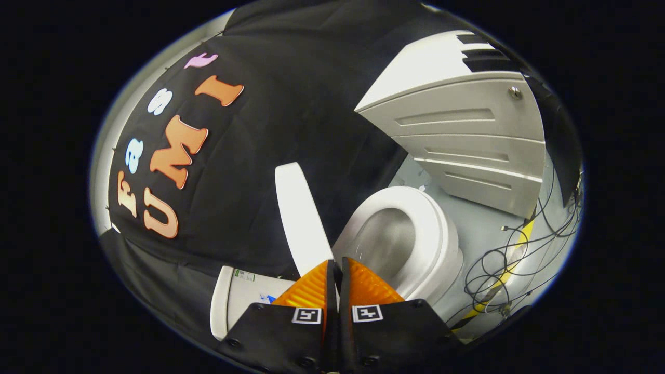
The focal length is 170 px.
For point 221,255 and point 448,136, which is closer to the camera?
point 448,136

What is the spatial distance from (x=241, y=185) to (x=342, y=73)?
1000mm

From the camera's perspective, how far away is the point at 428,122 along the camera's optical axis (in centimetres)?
28.3

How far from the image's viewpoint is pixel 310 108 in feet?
2.81

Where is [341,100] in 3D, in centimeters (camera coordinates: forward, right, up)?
(89.9, 2.4, 65.7)

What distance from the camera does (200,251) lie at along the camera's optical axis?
2.690 feet

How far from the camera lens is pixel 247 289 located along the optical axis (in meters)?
0.39

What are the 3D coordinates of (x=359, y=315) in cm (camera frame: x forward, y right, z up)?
(6.3, 1.1, -6.9)

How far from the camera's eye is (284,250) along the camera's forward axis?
42.55 inches

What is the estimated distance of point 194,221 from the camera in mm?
757

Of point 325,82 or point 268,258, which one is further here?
point 268,258

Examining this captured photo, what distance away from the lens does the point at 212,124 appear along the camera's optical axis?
67.0 cm

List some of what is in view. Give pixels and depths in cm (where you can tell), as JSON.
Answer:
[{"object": "toilet tank", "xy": [231, 306]}, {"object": "toilet lid", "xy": [300, 213]}, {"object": "small sticker", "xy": [244, 275], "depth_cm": 44.4}, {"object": "bowl", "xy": [410, 234]}]

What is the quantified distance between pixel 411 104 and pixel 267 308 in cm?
37.1

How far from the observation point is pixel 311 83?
807 millimetres

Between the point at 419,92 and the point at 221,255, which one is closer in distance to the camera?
the point at 419,92

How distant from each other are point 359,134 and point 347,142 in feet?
0.33

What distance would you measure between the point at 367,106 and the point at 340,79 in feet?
2.55
